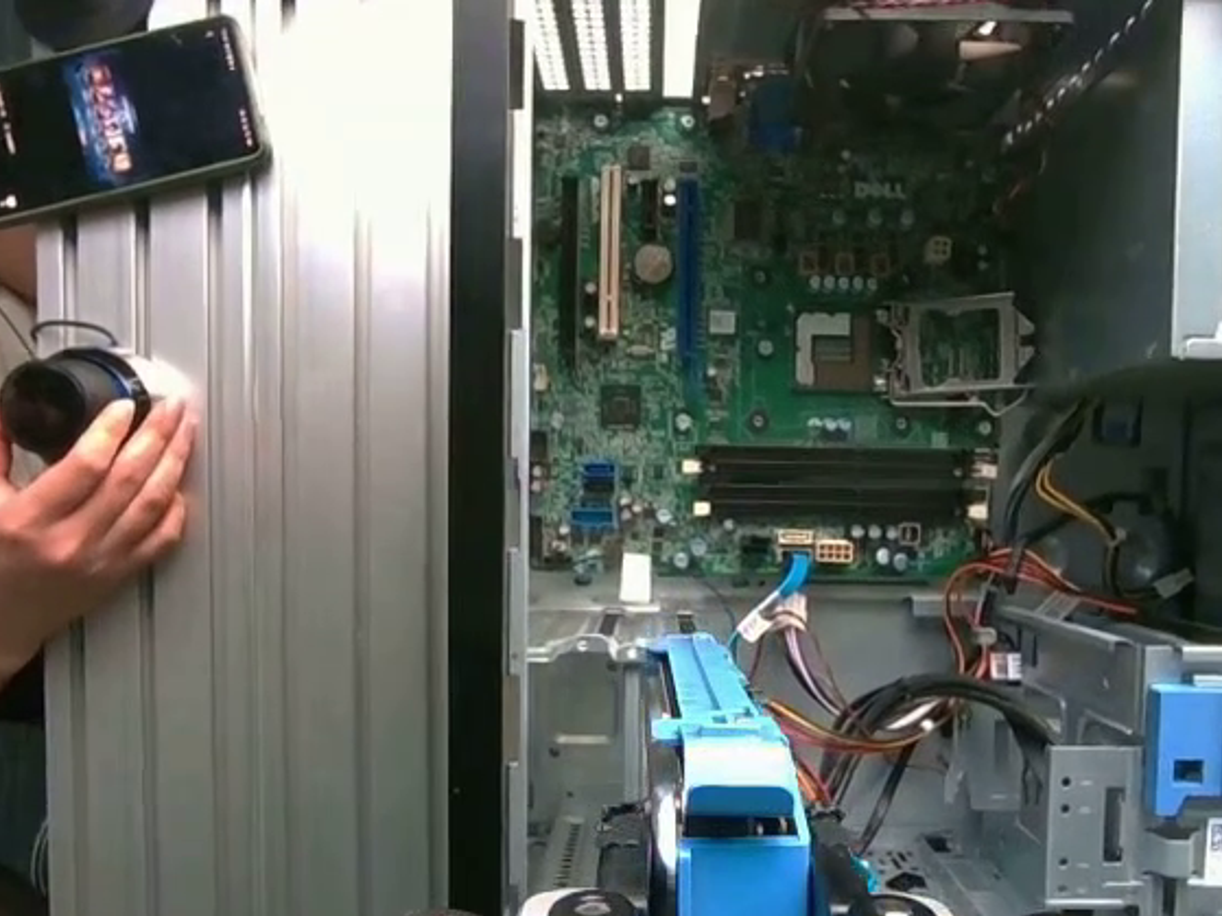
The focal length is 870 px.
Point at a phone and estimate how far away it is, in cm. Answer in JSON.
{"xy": [112, 112], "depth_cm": 44.6}
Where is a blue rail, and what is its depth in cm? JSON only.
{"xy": [735, 831], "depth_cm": 14.1}
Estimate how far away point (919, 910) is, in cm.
10.9
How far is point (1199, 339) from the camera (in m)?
0.310
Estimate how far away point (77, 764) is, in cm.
46.5
